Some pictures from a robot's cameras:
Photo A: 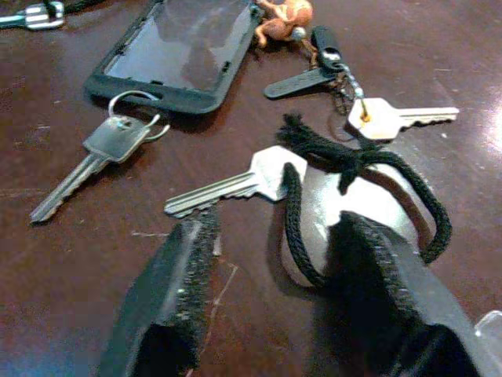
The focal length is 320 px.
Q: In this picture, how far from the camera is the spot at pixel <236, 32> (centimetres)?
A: approx. 16.6 cm
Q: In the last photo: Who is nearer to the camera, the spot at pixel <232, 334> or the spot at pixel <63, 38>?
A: the spot at pixel <232, 334>
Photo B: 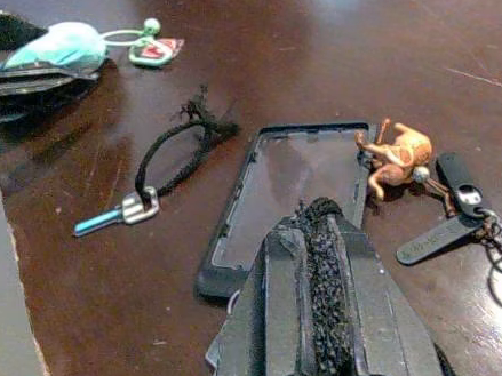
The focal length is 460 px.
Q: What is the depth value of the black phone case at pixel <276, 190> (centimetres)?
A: approx. 22.3 cm
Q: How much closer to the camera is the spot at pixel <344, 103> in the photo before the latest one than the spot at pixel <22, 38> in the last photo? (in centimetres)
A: 20.1 cm
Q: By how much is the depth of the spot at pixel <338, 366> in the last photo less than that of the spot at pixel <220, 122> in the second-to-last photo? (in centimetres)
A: 7.0 cm
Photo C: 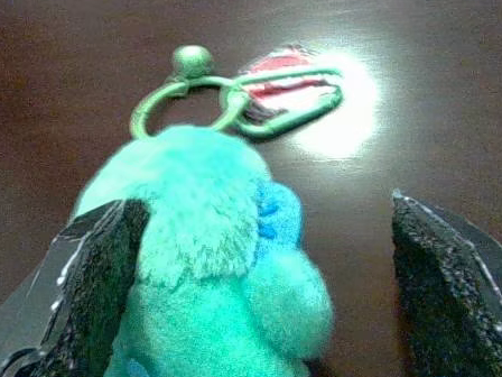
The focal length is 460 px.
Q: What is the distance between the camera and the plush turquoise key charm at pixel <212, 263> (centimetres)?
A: approx. 10.1 cm
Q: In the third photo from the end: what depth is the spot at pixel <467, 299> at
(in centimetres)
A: approx. 10.0 cm
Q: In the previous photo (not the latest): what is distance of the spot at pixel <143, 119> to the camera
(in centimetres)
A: approx. 29.7 cm
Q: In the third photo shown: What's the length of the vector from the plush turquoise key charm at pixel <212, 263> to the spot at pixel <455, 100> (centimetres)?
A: approx. 9.7 cm
